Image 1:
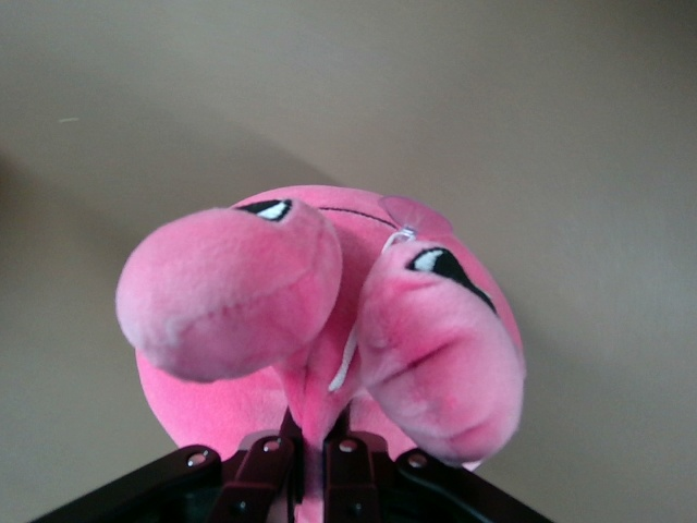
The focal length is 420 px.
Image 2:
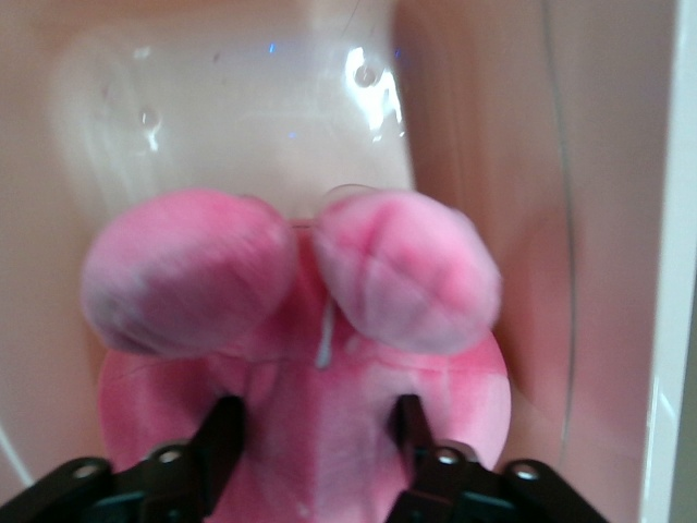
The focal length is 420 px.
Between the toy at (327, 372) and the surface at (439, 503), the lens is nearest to the surface at (439, 503).
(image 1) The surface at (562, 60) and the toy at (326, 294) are 0.267 m apart.
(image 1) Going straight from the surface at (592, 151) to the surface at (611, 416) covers 0.205 m.
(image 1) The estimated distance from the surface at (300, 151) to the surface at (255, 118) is 0.038 m.
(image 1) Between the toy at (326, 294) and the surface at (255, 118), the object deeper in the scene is the surface at (255, 118).
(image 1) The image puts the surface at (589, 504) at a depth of 0.348 m.
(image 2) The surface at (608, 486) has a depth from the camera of 0.170 m.
